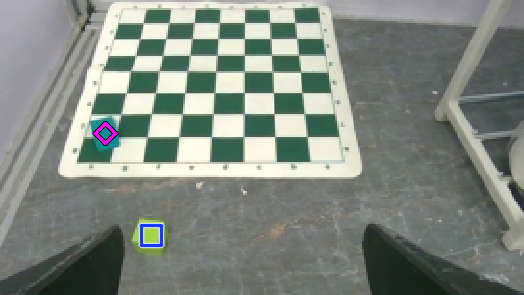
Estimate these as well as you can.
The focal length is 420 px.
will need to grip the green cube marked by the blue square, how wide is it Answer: 3.2 centimetres
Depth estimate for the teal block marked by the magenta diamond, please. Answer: 46.6 centimetres
